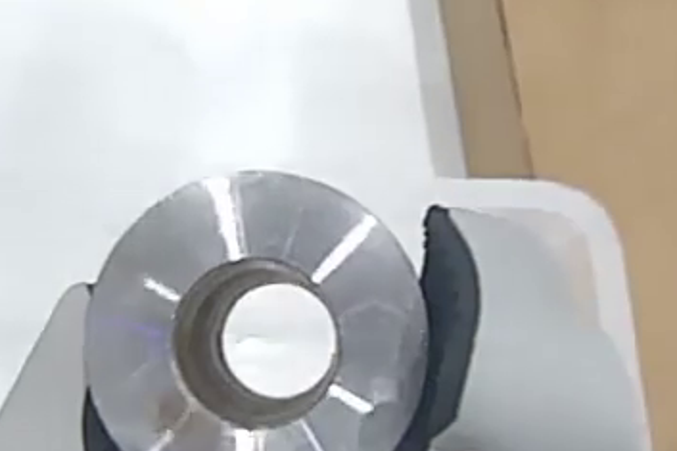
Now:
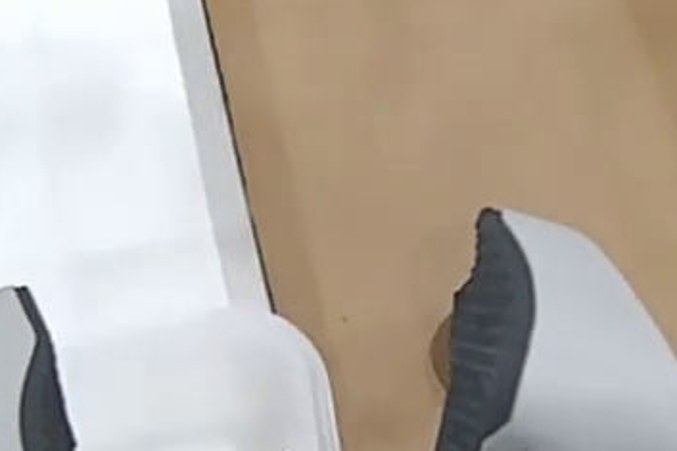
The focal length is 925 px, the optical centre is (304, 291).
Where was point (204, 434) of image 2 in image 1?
hidden
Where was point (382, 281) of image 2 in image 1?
hidden
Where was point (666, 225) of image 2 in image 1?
out of view
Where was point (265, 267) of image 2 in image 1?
hidden
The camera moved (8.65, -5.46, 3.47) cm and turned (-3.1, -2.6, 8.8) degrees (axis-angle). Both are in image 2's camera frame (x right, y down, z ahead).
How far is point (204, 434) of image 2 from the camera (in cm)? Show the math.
Same point in image 1: hidden, so can't triangulate
Estimated depth ≈ 29.2 cm
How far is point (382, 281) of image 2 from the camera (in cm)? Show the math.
Same point in image 1: hidden, so can't triangulate
Estimated depth ≈ 31.0 cm
